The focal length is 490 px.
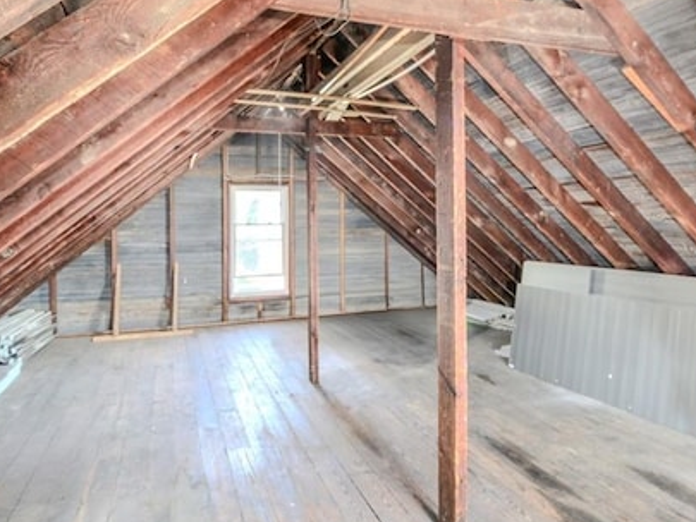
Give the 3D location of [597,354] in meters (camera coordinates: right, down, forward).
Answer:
(2.02, 0.75, 3.95)

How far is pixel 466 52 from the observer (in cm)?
246

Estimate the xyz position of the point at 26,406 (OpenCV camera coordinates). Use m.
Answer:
(-2.48, 1.11, 3.98)

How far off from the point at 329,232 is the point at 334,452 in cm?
448

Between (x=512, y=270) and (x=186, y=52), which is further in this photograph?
(x=512, y=270)

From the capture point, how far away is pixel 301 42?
299 centimetres

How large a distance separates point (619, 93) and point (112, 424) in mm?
3882

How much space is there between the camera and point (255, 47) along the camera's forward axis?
2.16 metres

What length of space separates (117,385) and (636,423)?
13.7 ft

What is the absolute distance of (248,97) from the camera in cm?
371

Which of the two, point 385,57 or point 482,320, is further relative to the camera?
point 482,320

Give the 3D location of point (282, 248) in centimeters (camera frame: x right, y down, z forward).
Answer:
(-94, -21, 714)

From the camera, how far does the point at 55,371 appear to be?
4.86 meters

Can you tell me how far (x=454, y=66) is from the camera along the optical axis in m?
2.10

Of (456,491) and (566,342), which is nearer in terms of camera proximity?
(456,491)

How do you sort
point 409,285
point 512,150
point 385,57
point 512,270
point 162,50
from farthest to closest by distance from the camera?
1. point 409,285
2. point 512,270
3. point 512,150
4. point 385,57
5. point 162,50

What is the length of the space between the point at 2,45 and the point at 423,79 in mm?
2919

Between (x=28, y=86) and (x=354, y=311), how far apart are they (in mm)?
6621

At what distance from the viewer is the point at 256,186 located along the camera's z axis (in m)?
6.88

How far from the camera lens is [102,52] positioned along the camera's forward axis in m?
0.99

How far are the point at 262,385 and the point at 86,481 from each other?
66.6 inches

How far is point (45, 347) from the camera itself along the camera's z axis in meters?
5.73

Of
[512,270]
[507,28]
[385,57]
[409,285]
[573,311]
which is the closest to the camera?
[507,28]
